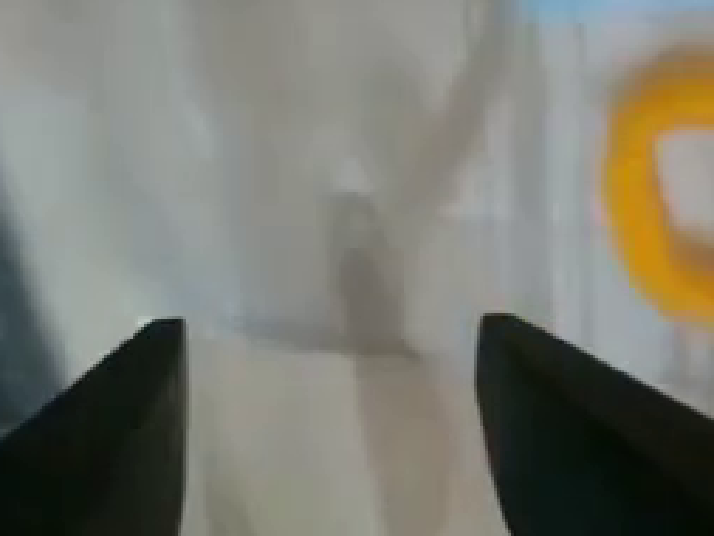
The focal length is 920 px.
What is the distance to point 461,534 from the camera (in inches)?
10.34

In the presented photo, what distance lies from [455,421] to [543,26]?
0.349 ft

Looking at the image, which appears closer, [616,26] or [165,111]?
[616,26]

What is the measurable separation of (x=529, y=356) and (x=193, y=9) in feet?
0.45

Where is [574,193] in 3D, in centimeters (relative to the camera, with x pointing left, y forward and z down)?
(-4.5, 19.9, -1.6)

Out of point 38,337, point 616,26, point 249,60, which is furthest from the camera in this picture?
point 38,337

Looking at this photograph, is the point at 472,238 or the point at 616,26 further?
the point at 472,238

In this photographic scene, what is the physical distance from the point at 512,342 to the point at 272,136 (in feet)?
0.41

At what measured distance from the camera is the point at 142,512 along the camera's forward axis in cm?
7.9

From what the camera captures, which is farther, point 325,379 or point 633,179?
point 325,379

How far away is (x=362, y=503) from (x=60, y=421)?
0.657 ft

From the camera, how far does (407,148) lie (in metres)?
0.20

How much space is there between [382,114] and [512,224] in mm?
38

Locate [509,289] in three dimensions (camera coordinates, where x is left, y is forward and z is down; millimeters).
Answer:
(-34, 216, 4)

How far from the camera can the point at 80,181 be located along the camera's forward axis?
238 mm

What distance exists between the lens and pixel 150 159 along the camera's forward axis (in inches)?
8.95

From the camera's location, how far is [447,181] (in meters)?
0.21

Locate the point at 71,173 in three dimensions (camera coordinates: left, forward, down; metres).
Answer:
(0.076, 0.237, -0.025)

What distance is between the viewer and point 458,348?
0.23 metres

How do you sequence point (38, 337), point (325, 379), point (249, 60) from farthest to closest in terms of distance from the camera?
point (38, 337) > point (325, 379) > point (249, 60)

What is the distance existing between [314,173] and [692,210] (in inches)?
3.21

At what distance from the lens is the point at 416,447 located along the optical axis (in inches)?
9.88

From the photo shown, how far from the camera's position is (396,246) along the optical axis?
219 millimetres
